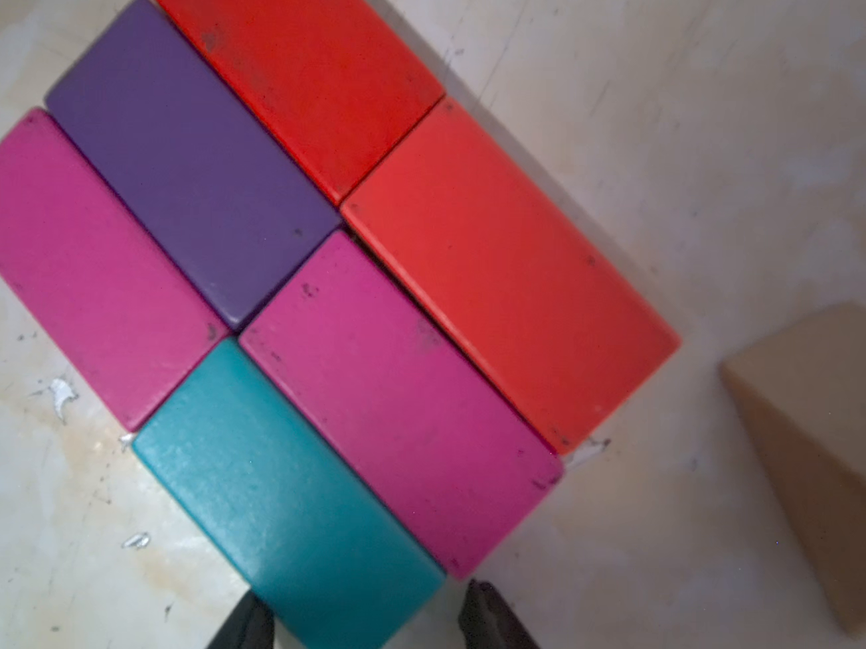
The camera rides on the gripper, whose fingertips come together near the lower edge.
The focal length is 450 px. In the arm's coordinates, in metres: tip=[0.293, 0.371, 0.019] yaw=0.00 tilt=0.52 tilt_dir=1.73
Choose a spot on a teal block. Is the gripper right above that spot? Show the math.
Teal block: at (283, 504)
Going straight down, the gripper lands at: (369, 611)
Offset right in the picture ≈ -0.016 m
Offset up in the picture ≈ 0.024 m
Picture right, in the arm's axes = (cos(yaw), sin(yaw)) = (cos(0.00), sin(0.00)) = (1.000, 0.000)
Picture up, in the arm's axes = (-sin(yaw), cos(yaw)) = (0.000, 1.000)
Move = offset right × picture right + offset up × picture up = -0.016 × (1.000, 0.000) + 0.024 × (0.000, 1.000) = (-0.016, 0.024) m
Goal = tip + move = (0.293, 0.371) + (-0.016, 0.024) = (0.277, 0.395) m
Distance to move = √((-0.016)² + 0.024²) = 0.029 m
Lined up (within 0.02 m)? 0.029 ≥ 0.02, so no
